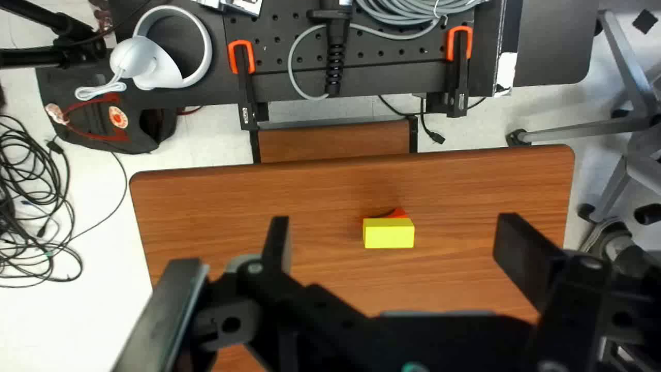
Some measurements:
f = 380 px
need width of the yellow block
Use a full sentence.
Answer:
The yellow block is approximately 3.8 centimetres in width.
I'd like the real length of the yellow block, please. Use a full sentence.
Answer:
The estimate for the length of the yellow block is 6.3 centimetres.
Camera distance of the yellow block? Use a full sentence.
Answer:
The camera sees the yellow block at a depth of 47.1 centimetres.
